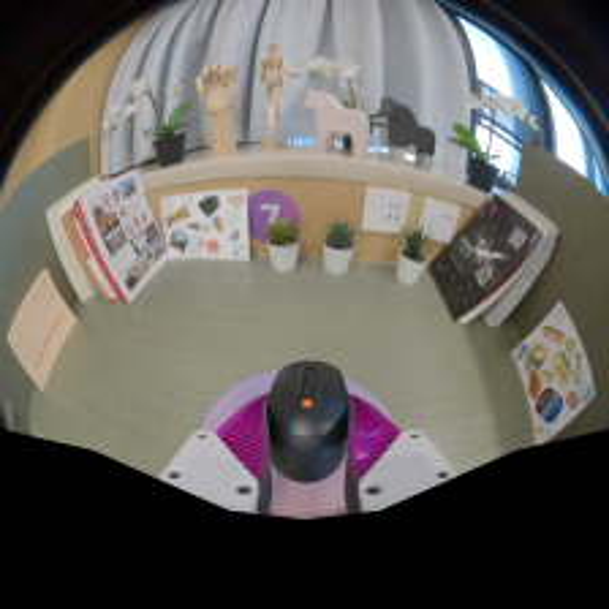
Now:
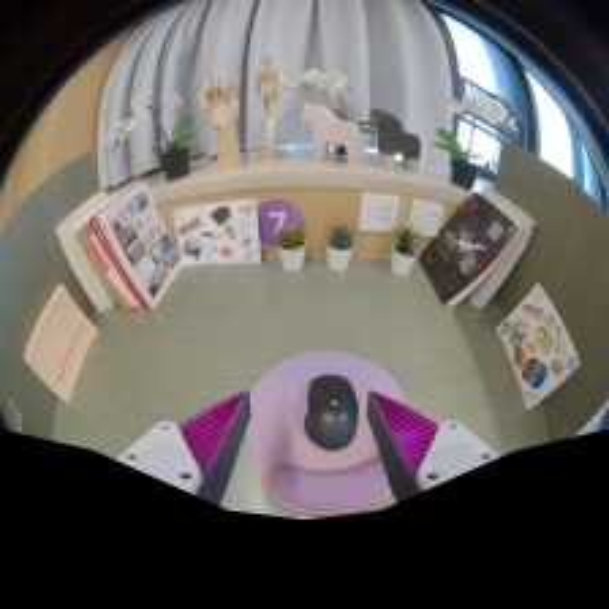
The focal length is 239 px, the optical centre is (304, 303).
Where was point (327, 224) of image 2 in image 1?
[326, 220]
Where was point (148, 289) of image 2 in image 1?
[125, 281]
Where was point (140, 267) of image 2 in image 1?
[118, 257]
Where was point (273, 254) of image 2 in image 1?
[263, 251]
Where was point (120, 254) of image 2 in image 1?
[99, 241]
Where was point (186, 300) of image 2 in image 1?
[163, 296]
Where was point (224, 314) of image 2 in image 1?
[199, 314]
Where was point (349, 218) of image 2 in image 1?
[351, 216]
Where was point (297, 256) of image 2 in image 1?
[289, 255]
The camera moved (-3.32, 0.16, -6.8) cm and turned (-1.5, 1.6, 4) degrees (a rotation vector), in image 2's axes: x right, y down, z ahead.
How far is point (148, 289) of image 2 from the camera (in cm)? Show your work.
In image 1: (125, 281)
Lens distortion: too large to triangulate
Depth by eye ≈ 42.4 cm
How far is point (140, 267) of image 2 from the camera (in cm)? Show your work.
In image 1: (118, 257)
Lens distortion: too large to triangulate
Depth by eye ≈ 40.2 cm
